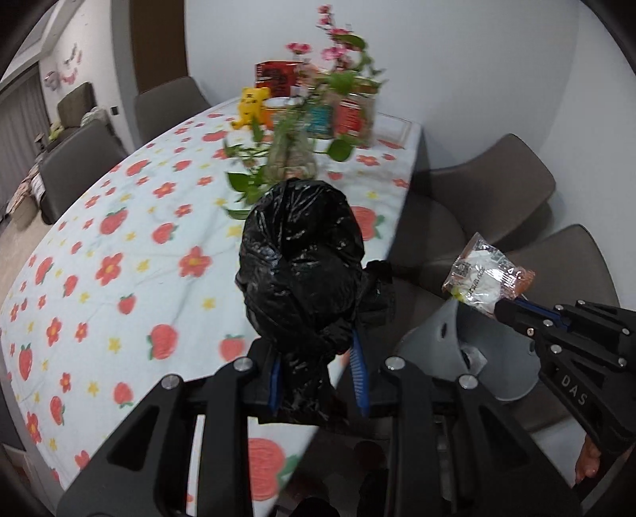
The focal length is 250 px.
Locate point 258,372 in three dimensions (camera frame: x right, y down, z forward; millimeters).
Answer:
(-21, 39, 76)

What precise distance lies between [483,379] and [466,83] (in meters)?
0.930

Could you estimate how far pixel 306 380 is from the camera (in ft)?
0.290

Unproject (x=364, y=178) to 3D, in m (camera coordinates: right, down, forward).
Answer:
(0.092, -0.164, 0.479)

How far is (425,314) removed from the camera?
2.015ft

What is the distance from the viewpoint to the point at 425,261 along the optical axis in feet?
2.114

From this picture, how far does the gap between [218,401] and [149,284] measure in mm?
323

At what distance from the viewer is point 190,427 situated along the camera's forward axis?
58mm

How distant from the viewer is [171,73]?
4.917ft

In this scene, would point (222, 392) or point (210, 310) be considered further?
point (210, 310)

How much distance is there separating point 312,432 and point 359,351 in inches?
7.38

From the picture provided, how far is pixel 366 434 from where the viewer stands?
0.438 metres

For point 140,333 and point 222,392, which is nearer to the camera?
point 222,392

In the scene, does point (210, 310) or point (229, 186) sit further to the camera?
point (229, 186)

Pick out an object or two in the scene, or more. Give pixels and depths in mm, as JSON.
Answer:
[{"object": "table", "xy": [119, 223], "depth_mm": 365}, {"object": "crumpled black plastic bag", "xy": [302, 271], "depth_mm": 88}, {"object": "wrapper", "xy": [485, 276], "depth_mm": 150}]

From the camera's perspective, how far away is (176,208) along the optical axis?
0.393 m

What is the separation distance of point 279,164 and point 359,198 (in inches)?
6.19

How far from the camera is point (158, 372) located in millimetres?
222
